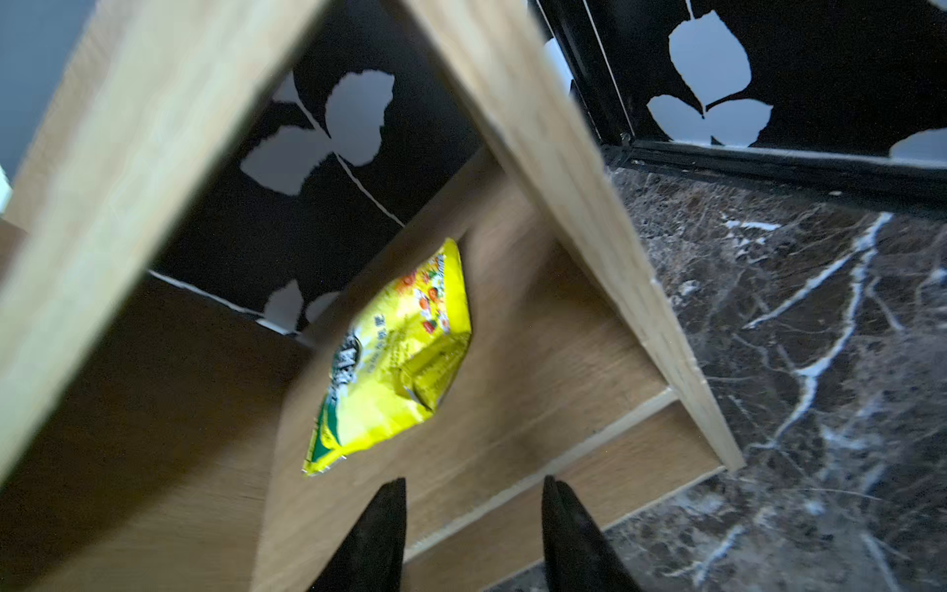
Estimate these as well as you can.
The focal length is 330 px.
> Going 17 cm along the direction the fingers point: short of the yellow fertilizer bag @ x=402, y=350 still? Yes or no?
no
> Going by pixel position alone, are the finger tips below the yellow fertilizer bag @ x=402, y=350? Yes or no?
yes
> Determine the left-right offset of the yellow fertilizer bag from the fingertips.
4.2 cm to the left
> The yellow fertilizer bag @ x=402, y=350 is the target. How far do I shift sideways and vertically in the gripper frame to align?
4.2 cm to the left, then 2.5 cm down
